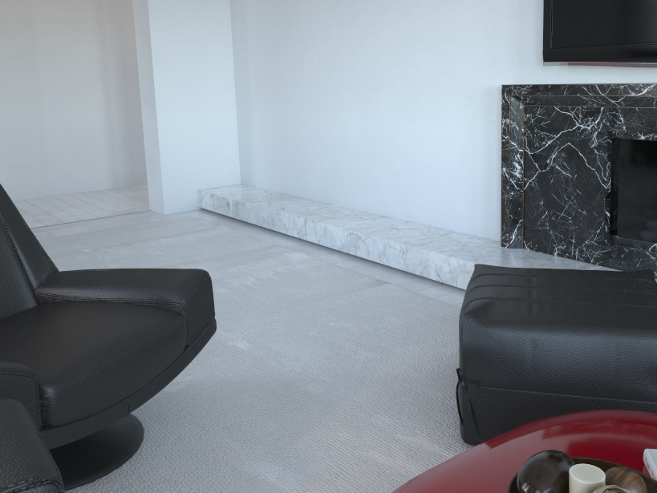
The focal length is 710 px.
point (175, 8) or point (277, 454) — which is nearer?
point (277, 454)

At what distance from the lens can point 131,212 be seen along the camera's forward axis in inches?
215

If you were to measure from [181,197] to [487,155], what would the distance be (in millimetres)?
2678

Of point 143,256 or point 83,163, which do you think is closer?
point 143,256

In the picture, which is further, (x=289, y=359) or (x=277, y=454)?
(x=289, y=359)

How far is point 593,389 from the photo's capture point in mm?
1818

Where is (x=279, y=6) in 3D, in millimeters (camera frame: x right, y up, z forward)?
(-335, 1645, 4768)

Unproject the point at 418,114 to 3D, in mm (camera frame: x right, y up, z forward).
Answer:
(489, 721, 3844)

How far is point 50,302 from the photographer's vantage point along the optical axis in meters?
2.18

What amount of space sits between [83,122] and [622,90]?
5.00 meters

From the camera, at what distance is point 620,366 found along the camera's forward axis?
5.87 ft

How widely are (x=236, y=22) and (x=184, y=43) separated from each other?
438 millimetres

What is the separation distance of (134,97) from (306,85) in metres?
2.61

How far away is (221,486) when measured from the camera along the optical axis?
1.80 metres

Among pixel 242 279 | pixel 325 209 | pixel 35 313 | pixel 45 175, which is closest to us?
pixel 35 313

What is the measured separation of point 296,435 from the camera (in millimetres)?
2051

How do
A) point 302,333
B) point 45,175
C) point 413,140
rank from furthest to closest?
point 45,175, point 413,140, point 302,333

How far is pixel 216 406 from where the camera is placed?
2.23 meters

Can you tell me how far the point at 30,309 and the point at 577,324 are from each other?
1561 mm

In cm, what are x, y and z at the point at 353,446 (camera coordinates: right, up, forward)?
(7, -54, 198)

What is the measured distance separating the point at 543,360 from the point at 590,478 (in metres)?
0.79

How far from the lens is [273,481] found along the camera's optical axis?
182 centimetres

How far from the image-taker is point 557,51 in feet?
9.58
